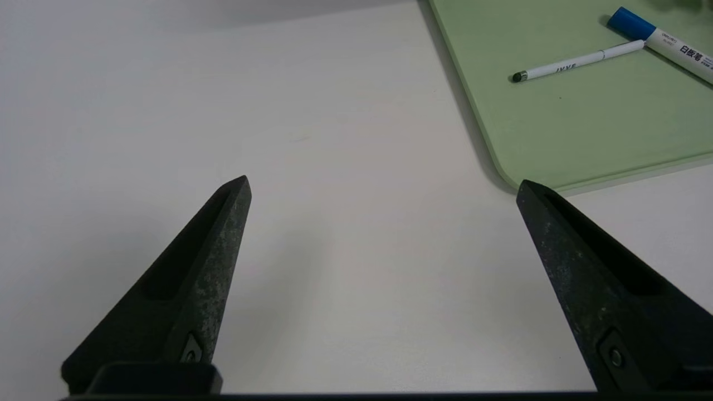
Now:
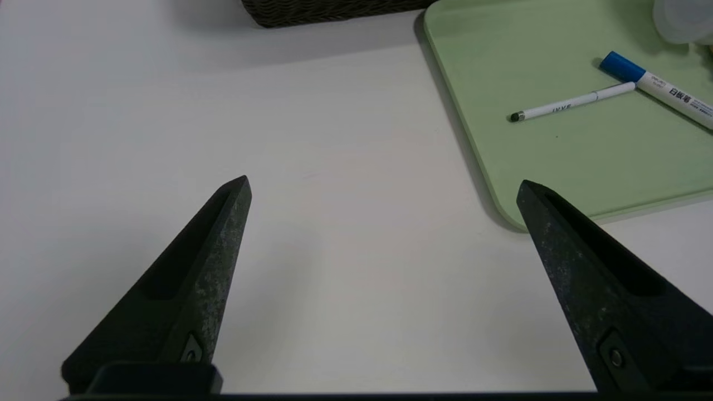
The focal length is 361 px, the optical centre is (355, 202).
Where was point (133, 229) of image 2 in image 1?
[121, 196]
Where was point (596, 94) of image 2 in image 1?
[603, 53]
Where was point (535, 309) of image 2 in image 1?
[537, 273]
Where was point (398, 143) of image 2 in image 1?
[396, 106]
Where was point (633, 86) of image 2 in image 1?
[641, 44]
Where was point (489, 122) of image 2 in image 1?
[491, 83]
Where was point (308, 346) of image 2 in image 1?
[305, 312]
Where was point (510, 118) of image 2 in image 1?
[512, 78]
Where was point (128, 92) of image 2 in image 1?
[110, 53]
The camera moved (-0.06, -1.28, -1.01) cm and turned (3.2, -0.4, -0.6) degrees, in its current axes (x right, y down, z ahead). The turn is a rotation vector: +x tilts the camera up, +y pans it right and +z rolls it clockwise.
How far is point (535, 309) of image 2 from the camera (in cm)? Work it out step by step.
In image 1: (537, 273)
Lens distortion: small
With the camera's turn undone = (537, 273) rotated by (-3.2, 0.4, 0.6) degrees = (542, 296)
Parallax in y = 296 - 309 = -13 px
Pixels from centre = 296 - 202 = 94 px
Depth = (focal length * move down - pixels from centre * move ahead) / parallax = (361 * (-1.28) - 94 * (-1.01)) / (-13) = (-462.08 - (-94.94)) / (-13) = -367.14 / (-13) = 28.2 cm
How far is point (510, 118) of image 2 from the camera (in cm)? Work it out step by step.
In image 1: (512, 78)
Lens distortion: small
With the camera's turn undone = (512, 78) rotated by (-3.2, 0.4, 0.6) degrees = (513, 101)
Parallax in y = 101 - 118 = -17 px
Pixels from centre = 101 - 202 = -101 px
Depth = (focal length * move down - pixels from centre * move ahead) / parallax = (361 * (-1.28) - (-101) * (-1.01)) / (-17) = (-462.08 - 102.01) / (-17) = -564.09 / (-17) = 33.2 cm
